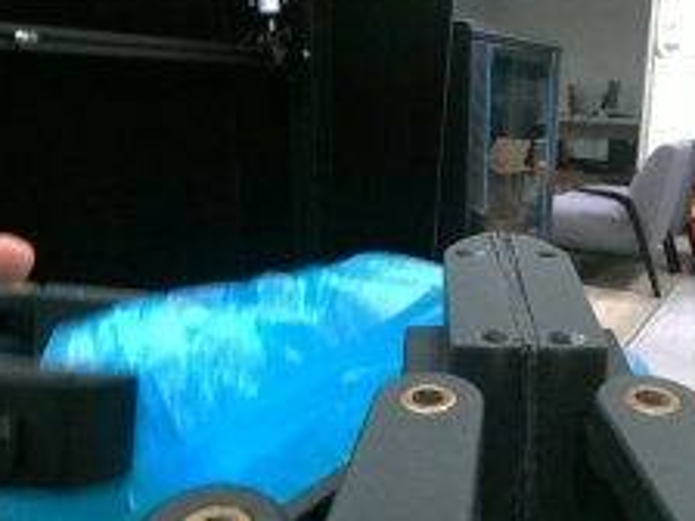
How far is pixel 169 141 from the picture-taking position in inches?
55.82

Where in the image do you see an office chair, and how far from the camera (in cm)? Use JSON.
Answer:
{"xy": [634, 212], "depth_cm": 317.2}

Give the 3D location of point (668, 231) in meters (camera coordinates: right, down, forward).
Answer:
(1.743, -0.159, 3.450)

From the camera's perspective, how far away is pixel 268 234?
5.472 ft

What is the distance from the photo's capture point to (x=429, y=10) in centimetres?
141.7

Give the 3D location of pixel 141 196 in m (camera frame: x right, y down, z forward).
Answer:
(-0.397, -0.126, 1.396)

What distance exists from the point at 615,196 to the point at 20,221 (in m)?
2.802

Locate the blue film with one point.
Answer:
[240,376]

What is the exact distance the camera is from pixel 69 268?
4.288ft

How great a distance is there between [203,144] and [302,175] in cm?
26.6

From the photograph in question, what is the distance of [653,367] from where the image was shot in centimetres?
238.4

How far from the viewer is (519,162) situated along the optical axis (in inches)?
73.22

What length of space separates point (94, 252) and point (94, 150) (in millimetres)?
190

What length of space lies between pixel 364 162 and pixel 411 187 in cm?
13.2

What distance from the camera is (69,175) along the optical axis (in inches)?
50.24

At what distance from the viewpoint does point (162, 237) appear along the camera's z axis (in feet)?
4.746

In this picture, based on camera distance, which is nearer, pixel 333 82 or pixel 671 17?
pixel 333 82

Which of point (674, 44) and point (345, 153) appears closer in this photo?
point (345, 153)

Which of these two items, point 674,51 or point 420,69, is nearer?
point 420,69
